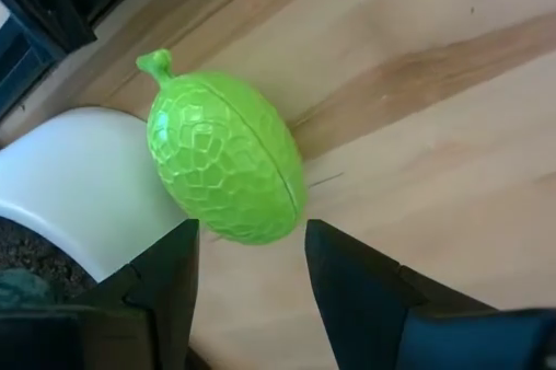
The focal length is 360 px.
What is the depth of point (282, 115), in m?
0.14
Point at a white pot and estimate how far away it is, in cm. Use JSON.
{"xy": [69, 182], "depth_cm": 12.0}
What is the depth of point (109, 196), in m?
0.12
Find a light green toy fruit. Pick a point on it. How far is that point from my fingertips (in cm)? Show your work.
Where the fingertips would meet: pixel (260, 238), depth: about 11.0 cm
Light green toy fruit: pixel (226, 154), depth: about 11.1 cm
Ahead = object depth - fingertip depth = 11.1 - 11.0 = 0.1 cm
Right of the fingertips: about -1.0 cm
Down from the fingertips: about -2.6 cm
Distance = sqrt(ahead^2 + right^2 + down^2) = sqrt(0.1^2 + (-1.0)^2 + (-2.6)^2) = 2.8 cm
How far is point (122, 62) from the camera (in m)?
0.15
